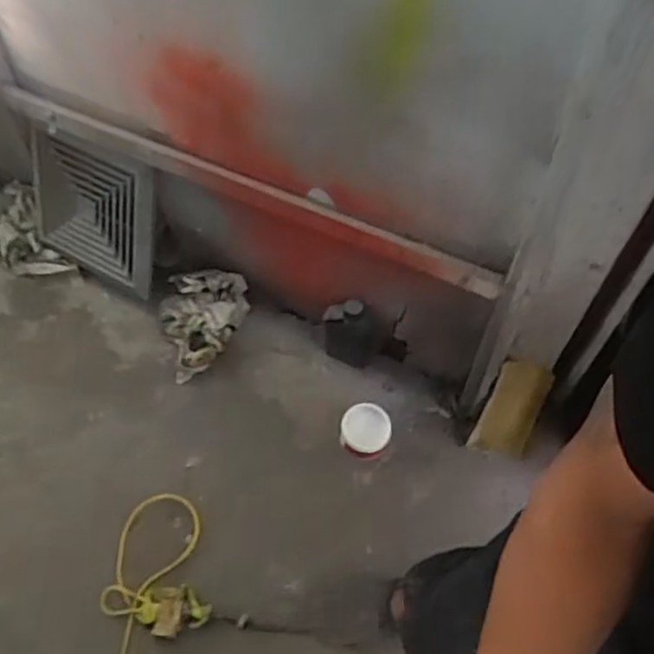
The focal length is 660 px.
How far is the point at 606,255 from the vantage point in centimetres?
107.1

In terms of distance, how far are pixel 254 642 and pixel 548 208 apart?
3.024 feet

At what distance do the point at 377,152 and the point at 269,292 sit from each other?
2.042ft

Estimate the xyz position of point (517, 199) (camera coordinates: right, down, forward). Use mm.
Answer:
(290, -194, 1004)

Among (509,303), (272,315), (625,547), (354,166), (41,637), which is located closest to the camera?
(625,547)

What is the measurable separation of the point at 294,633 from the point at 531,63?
3.398 ft

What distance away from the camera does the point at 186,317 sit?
148.9 centimetres

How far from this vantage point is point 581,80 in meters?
0.805

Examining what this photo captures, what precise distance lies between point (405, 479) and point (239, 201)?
678 millimetres

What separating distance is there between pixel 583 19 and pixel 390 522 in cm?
100.5

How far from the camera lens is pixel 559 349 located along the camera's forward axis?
128.5cm

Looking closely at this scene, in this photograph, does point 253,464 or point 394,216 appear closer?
point 394,216

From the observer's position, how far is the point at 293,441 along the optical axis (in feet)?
4.856

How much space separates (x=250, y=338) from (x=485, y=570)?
2.820 ft

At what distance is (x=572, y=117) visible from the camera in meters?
0.855

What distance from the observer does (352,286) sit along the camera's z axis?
1327mm

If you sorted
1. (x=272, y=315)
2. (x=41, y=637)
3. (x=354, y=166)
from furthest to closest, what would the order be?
(x=272, y=315) → (x=41, y=637) → (x=354, y=166)

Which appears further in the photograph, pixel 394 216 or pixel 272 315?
pixel 272 315

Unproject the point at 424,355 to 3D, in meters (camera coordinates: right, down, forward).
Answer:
(0.214, 0.064, 1.449)

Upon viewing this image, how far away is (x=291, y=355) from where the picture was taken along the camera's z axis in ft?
4.966

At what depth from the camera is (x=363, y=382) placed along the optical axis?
1479mm

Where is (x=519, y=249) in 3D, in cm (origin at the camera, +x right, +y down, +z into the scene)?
(30.6, -12.3, 105.0)

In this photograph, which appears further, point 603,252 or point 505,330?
point 505,330
